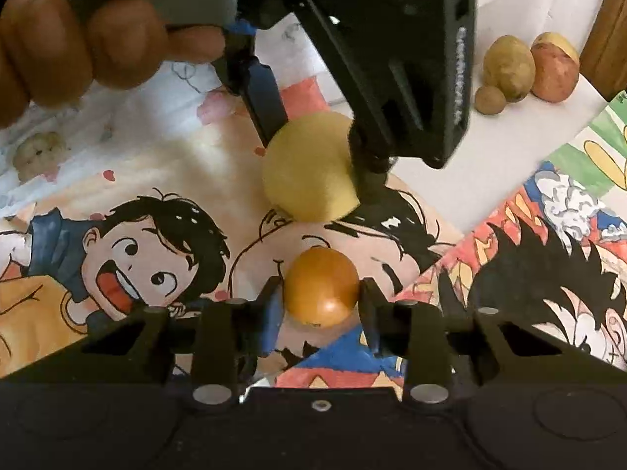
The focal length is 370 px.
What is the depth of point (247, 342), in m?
0.097
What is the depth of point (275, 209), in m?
0.204
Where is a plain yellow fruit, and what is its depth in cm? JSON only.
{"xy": [307, 168], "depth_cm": 16.9}
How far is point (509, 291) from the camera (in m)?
0.181
